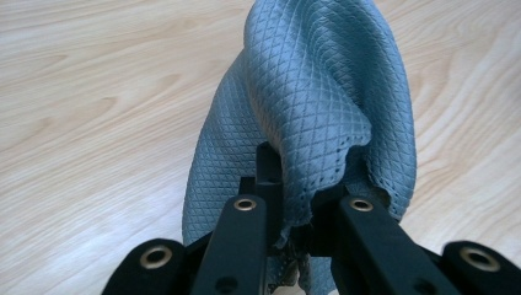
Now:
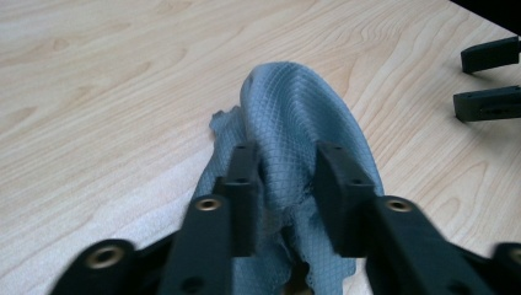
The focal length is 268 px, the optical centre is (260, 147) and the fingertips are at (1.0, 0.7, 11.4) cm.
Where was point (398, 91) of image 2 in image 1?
[499, 85]
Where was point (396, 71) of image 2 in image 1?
[495, 67]
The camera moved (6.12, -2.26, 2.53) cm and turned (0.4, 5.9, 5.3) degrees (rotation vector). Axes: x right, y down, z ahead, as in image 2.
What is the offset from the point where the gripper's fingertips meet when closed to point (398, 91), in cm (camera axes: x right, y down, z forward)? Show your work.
Match in image 1: (499, 85)
Lens distortion: small
Corrected for the turn = (499, 85) rotated by (-0.4, -5.9, -5.3) degrees = (447, 73)
Disparity in x = 447 - 398 = 49 px
Pixels from centre = 447 - 260 = 187 px
Depth = (focal length * move right - pixels from centre * move ahead) / disparity = (268 * 6.12 - 187 * 2.53) / 49 = (1640.16 - 473.11) / 49 = 1167.05 / 49 = 23.8 cm
Right of the camera = (x - centre x) * depth / focal length = (398 - 260) * 23.8 / 268 = 12.3 cm
Down from the camera = (y - centre y) * depth / focal length = (91 - 147) * 23.8 / 268 = -5.0 cm
Offset = (right, down, depth) - fingertips = (12.3, -5.0, 23.8) - (1.0, 0.7, 11.4) = (11.3, -5.7, 12.4) cm
Would the fingertips close on that exact spot? no
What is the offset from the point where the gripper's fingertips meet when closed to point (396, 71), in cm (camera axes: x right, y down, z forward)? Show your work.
Match in image 1: (495, 67)
Lens distortion: small
Corrected for the turn = (495, 67) rotated by (-0.4, -5.9, -5.3) degrees = (442, 57)
Disparity in x = 442 - 396 = 46 px
Pixels from centre = 442 - 260 = 182 px
Depth = (focal length * move right - pixels from centre * move ahead) / disparity = (268 * 6.12 - 182 * 2.53) / 46 = (1640.16 - 460.46) / 46 = 1179.7 / 46 = 25.6 cm
Right of the camera = (x - centre x) * depth / focal length = (396 - 260) * 25.6 / 268 = 13.0 cm
Down from the camera = (y - centre y) * depth / focal length = (71 - 147) * 25.6 / 268 = -7.3 cm
Offset = (right, down, depth) - fingertips = (13.0, -7.3, 25.6) - (1.0, 0.7, 11.4) = (12.0, -8.0, 14.2) cm
Would the fingertips close on that exact spot? no
